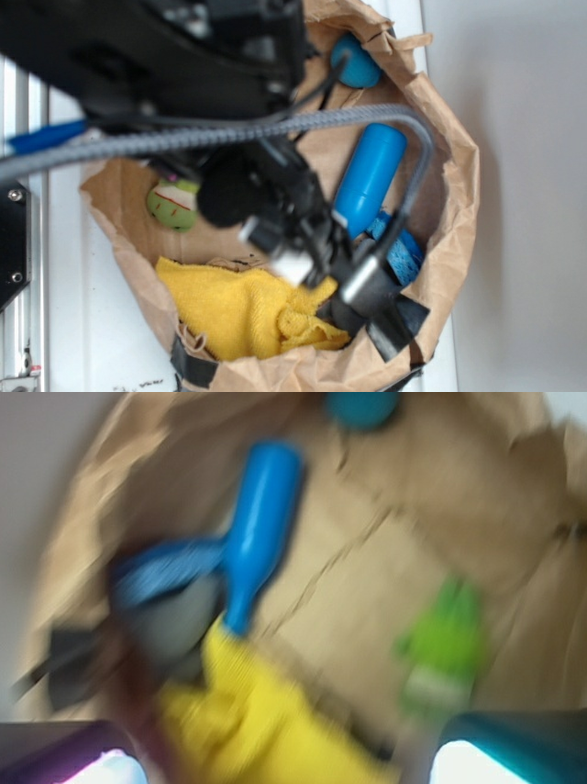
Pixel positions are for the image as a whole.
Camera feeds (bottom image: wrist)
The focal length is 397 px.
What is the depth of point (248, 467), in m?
0.220
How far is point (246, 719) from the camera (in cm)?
22.5
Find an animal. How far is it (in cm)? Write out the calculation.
Position in the image: (445, 645)
Edges: (420, 718), (461, 580)
Size in the image = √((461 − 420)² + (718 − 580)²) = 144 px
Actual size ≈ 7.5 cm
Distance from the camera = focal length × actual size / size in the image = 397 × 7.5 / 144 = 20.7 cm
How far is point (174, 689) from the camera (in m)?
0.216
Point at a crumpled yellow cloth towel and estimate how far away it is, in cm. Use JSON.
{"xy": [260, 729], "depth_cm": 22.0}
